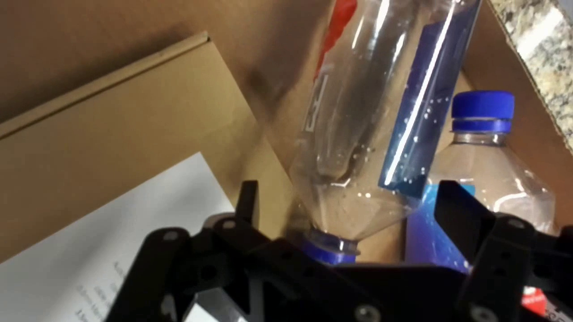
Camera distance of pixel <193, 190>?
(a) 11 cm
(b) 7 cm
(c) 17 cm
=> c
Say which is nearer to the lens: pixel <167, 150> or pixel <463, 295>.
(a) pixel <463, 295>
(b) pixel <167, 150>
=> a
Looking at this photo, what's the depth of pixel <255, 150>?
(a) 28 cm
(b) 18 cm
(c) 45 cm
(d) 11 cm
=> b
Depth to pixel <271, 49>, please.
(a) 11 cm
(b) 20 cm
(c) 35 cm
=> b
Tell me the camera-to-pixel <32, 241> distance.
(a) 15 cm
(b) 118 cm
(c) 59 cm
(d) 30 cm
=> a
